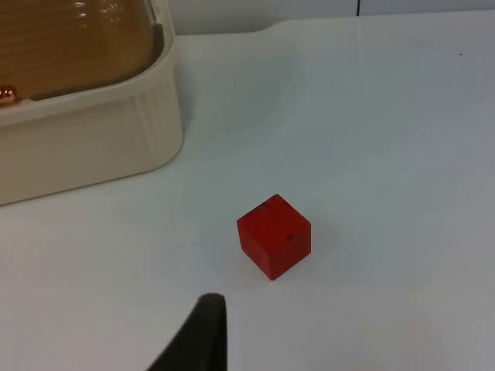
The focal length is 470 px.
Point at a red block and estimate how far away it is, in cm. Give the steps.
Pixel: (273, 236)
Edge pixels: (255, 208), (296, 263)
Span in pixels = √((296 - 255)² + (263 - 208)²) = 69 px
Physical span ≈ 6.5 cm
Distance = focal length · physical span / span in pixels = 470 · 6.5 / 69 = 44.3 cm
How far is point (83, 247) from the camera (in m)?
0.481
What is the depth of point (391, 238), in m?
0.454
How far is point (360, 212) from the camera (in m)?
0.477
